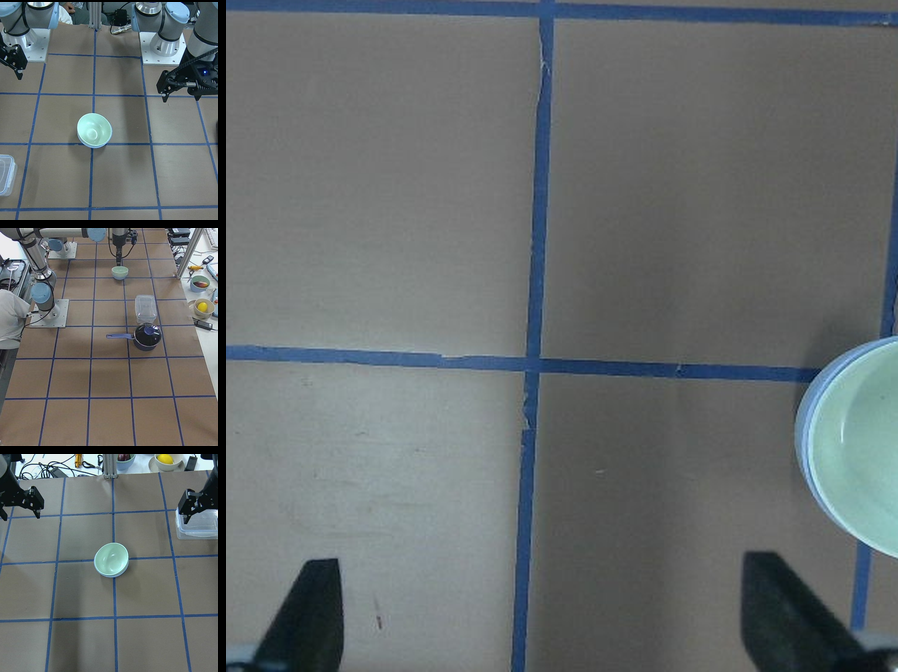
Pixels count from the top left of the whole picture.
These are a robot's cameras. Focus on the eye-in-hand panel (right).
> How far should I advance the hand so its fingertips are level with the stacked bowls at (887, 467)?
~11.2 inches
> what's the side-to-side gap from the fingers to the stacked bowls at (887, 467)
right: 10.2 inches
